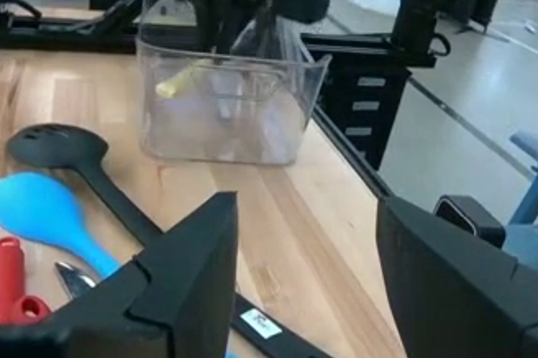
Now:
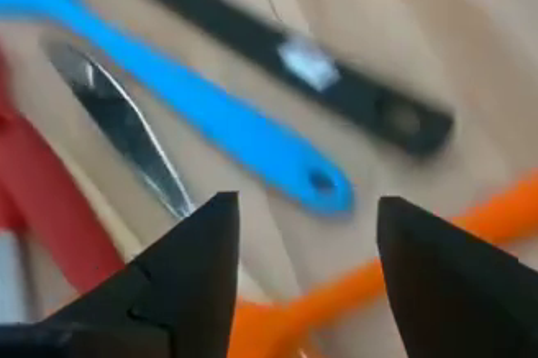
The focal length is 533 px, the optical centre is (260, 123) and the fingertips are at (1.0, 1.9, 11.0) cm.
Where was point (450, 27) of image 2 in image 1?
[358, 324]
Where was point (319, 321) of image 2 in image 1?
out of view
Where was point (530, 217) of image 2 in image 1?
out of view
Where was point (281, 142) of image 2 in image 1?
out of view
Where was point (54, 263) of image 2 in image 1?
out of view
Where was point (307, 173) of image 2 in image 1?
out of view
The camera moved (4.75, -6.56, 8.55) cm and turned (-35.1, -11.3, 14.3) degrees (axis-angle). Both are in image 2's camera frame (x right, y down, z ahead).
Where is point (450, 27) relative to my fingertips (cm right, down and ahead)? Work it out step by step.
Same point in image 1: (358, 324)
Lens distortion: small
Without the rotation = (358, 324) rotated by (35.1, 11.3, -14.3) degrees = (478, -56)
Shift in y = -56 - 27 = -83 px
Pixels from centre = -56 - 123 = -179 px
Depth = (focal length * move down - pixels from centre * move ahead) / shift = (533 * (-6.56) - (-179) * 8.55) / (-83) = (-3496.48 - (-1530.45)) / (-83) = -1966.03 / (-83) = 23.7 cm
Right of the camera = (x - centre x) * depth / focal length = (450 - 260) * 23.7 / 533 = 8.4 cm
Down from the camera = (y - centre y) * depth / focal length = (27 - 123) * 23.7 / 533 = -4.3 cm
From the fingertips = (right, down, depth) - fingertips = (8.4, -4.3, 23.7) - (1.0, 1.9, 11.0) = (7.4, -6.2, 12.7) cm
If I closed now, would that point be between the fingertips? no
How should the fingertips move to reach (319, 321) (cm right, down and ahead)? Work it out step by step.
Same point in image 1: out of view, so can't triangulate
Depth ~ 17.4 cm
Right of the camera = (x - centre x) * depth / focal length = (319 - 260) * 17.4 / 533 = 1.9 cm
Down from the camera = (y - centre y) * depth / focal length = (321 - 123) * 17.4 / 533 = 6.5 cm
From the fingertips = (right, down, depth) - fingertips = (1.9, 6.5, 17.4) - (1.0, 1.9, 11.0) = (0.9, 4.6, 6.4) cm
If I closed now, would that point be between the fingertips? no
